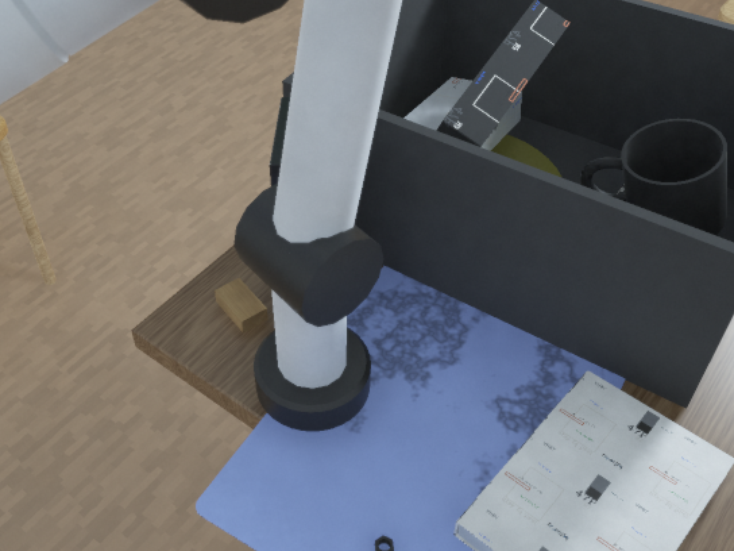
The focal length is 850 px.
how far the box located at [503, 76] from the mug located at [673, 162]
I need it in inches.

about 6.7 inches

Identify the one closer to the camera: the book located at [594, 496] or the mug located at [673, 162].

the book

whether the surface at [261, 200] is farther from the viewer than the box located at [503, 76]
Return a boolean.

false

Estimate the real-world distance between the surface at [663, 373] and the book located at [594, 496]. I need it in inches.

about 5.1 inches

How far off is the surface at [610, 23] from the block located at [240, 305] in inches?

about 18.2 inches

